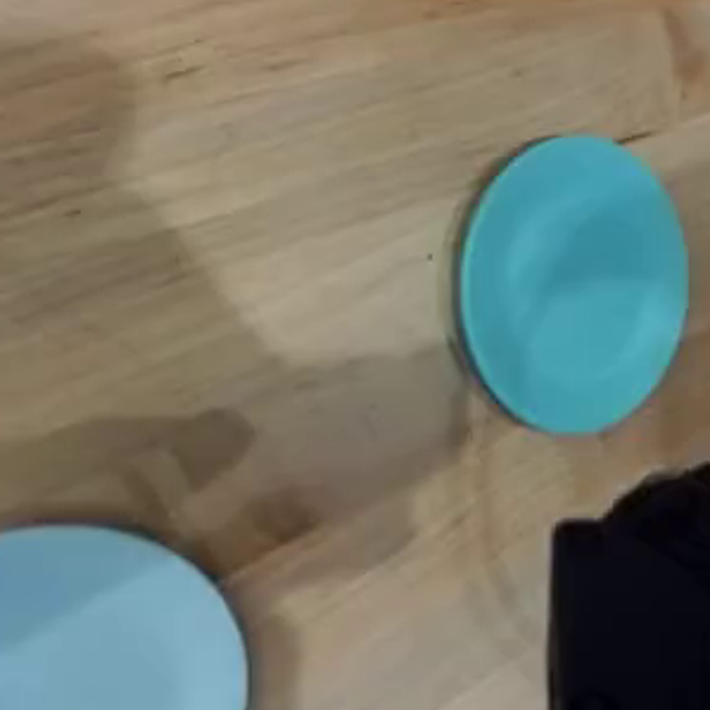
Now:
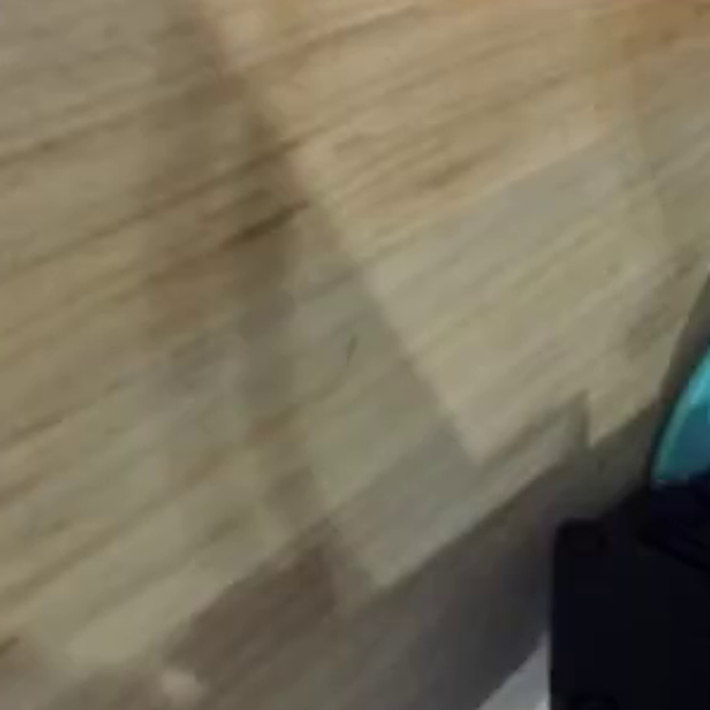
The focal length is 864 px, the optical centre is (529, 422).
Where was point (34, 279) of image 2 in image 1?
[83, 76]
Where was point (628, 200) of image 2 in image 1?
[414, 99]
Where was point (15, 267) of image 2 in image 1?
[77, 70]
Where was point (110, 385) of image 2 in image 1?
[112, 122]
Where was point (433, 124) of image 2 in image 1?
[264, 43]
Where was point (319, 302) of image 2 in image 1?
[208, 112]
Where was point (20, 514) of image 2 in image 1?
[77, 162]
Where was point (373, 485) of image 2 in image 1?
[249, 210]
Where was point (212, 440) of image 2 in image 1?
[158, 159]
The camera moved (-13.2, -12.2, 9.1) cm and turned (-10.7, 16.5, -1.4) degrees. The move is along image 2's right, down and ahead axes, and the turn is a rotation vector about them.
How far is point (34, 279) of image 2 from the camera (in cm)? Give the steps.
Match in image 1: (83, 76)
Lens distortion: small
With the camera's turn undone = (83, 76) rotated by (10.7, -16.5, 1.4) degrees = (-373, -270)
Shift in y = -270 - 279 = -549 px
Pixels from centre = -270 - 422 = -692 px
Depth = (focal length · move down - pixels from centre · move ahead) / shift = (864 · (-12.2) - (-692) · 9.1) / (-549) = (-10540.8 - (-6297.2)) / (-549) = -4243.6 / (-549) = 7.7 cm
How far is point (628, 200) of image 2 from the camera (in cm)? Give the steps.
Match in image 1: (414, 99)
Lens distortion: small
With the camera's turn undone = (414, 99) rotated by (10.7, -16.5, 1.4) degrees = (128, -150)
Shift in x = 128 - 628 = -500 px
Pixels from centre = 128 - 529 = -401 px
Depth = (focal length · move right - pixels from centre · move ahead) / shift = (864 · (-13.2) - (-401) · 9.1) / (-500) = (-11404.8 - (-3649.1)) / (-500) = -7755.7 / (-500) = 15.5 cm
